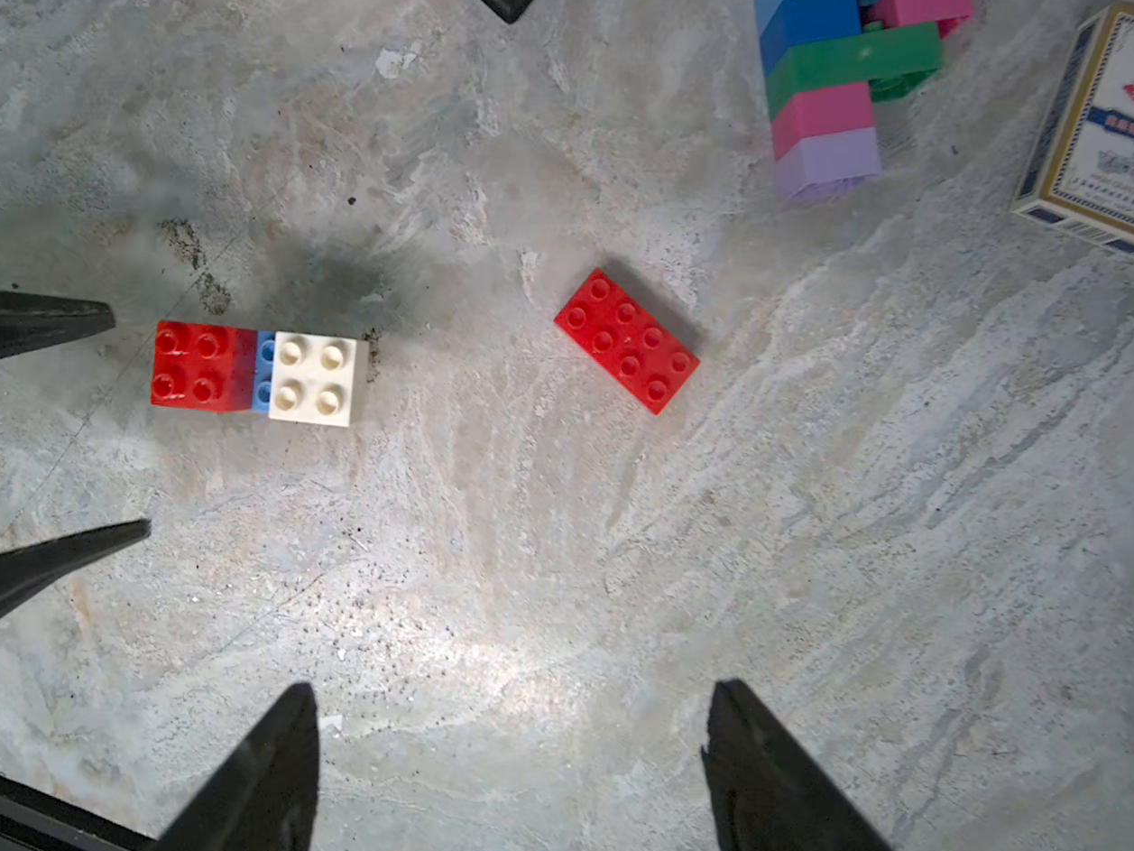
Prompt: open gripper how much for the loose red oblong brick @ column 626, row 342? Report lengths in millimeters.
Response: Roughly 32 millimeters.

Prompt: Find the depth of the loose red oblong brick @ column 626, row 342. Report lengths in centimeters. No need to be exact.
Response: Looks like 28 centimeters.

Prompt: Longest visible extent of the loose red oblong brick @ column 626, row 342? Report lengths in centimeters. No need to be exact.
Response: I'd say 6 centimeters.

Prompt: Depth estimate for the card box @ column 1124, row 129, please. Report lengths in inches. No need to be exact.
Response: It's about 10 inches away.

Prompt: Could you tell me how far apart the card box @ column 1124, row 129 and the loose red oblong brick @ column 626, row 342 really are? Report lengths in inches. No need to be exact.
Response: Just about 9 inches.

